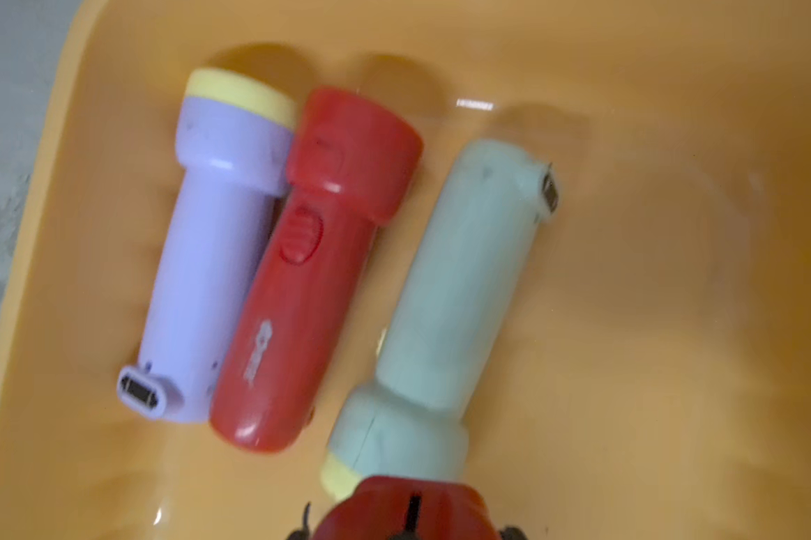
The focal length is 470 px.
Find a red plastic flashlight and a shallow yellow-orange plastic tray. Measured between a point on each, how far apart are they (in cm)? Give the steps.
Red plastic flashlight: at (354, 145), depth ≈ 16.0 cm
Shallow yellow-orange plastic tray: at (740, 403), depth ≈ 17.0 cm
Offset in the image plane ≈ 16.2 cm
Depth offset = 17.0 - 16.0 = 1.0 cm
Distance = √(offset in the image plane² + depth offset²) = √(16.2² + 1.0²) = 16.2 cm
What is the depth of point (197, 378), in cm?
17.8
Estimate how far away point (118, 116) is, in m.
0.16
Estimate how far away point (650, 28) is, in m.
0.14
